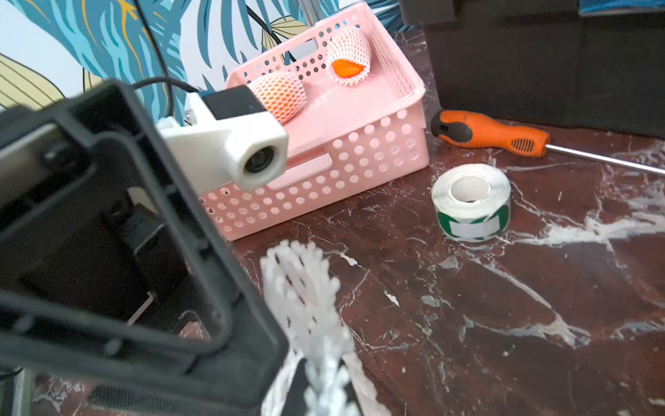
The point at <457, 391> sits 7.4 in from the camera.
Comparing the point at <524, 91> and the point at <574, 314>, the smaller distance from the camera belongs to the point at <574, 314>.
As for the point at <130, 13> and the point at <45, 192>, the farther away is the point at <130, 13>.
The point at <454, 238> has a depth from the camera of 9.8 in.
